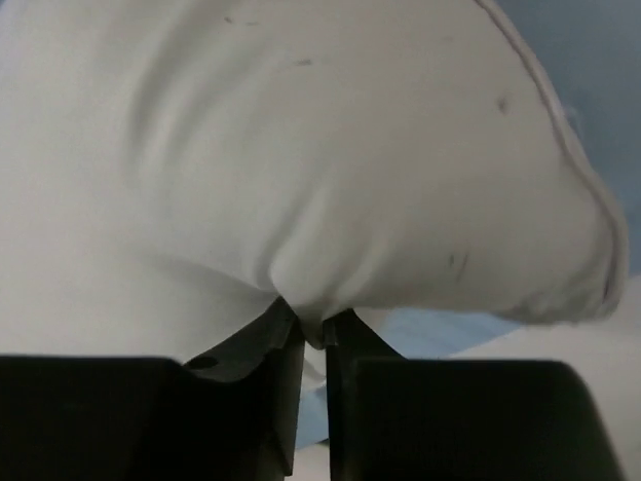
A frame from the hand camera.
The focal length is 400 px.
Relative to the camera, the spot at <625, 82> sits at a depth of 0.16 meters.
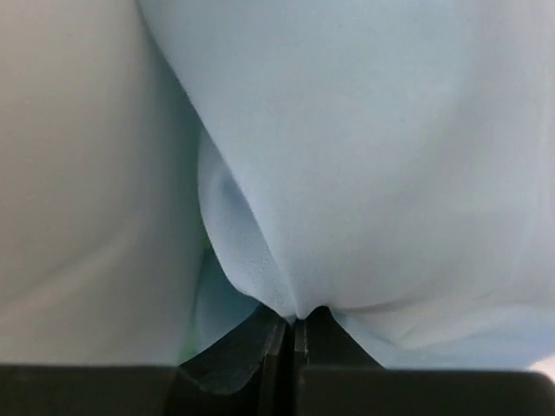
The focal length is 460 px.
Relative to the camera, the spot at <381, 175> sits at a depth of 0.16 meters.
